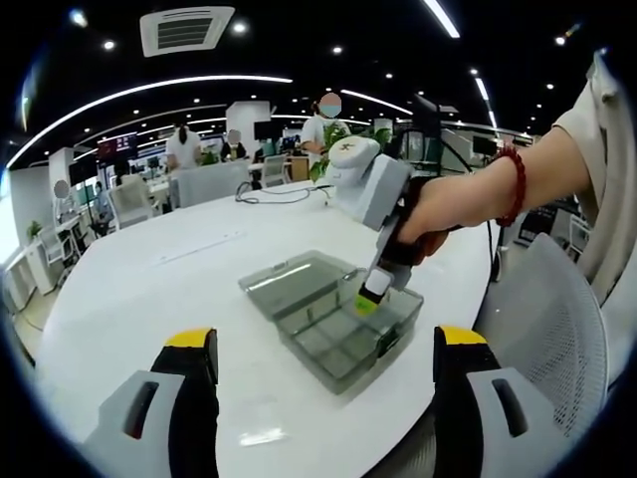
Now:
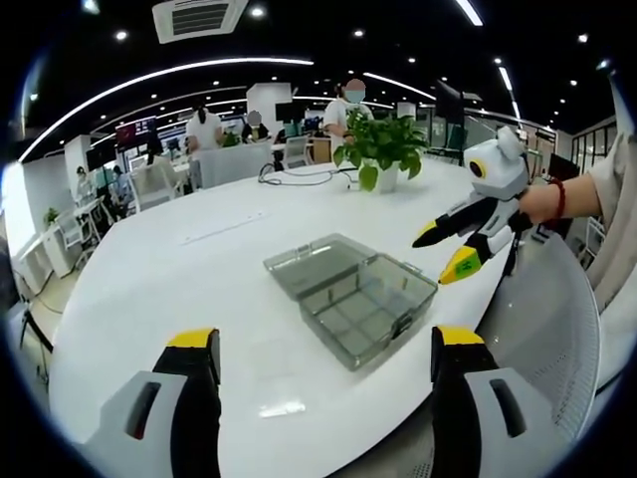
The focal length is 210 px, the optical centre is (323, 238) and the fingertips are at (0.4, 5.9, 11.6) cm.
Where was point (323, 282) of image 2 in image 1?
[302, 300]
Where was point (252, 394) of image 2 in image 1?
[232, 421]
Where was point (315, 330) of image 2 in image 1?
[294, 352]
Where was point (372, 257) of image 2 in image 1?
[352, 272]
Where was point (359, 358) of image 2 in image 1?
[343, 381]
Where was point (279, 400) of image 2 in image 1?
[261, 428]
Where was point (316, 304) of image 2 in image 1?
[294, 324]
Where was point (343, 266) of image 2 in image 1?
[322, 283]
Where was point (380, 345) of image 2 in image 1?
[365, 364]
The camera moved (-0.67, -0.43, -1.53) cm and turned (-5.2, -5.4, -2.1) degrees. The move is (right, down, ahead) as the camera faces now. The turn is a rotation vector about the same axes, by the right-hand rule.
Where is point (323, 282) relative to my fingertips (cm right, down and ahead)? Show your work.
Same point in image 1: (302, 300)
Lens distortion: small
With the camera's turn undone = (302, 300) rotated by (5.2, 5.4, 2.1) degrees = (320, 279)
Parallax in x = 320 - 323 = -3 px, too small to triangulate
Depth by eye: about 28.0 cm
Right of the camera = (x - centre x) * depth / focal length = (323 - 323) * 28.0 / 210 = 0.0 cm
Down from the camera = (y - centre y) * depth / focal length = (282 - 238) * 28.0 / 210 = 5.9 cm
From the fingertips = (right, down, depth) - fingertips = (0.0, 5.9, 28.0) - (0.4, 5.9, 11.6) = (-0.4, 0.0, 16.4) cm
If I closed now, would that point be between the fingertips? no
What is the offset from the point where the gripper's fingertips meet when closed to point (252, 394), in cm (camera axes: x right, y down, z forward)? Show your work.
Same point in image 1: (232, 421)
Lens distortion: too large to triangulate
Depth by eye: about 17.3 cm
Right of the camera: about -7.8 cm
Down from the camera: about 17.2 cm
From the fingertips = (right, down, depth) - fingertips = (-7.8, 17.2, 17.3) - (0.4, 5.9, 11.6) = (-8.2, 11.3, 5.7) cm
If I closed now, would that point be between the fingertips? no
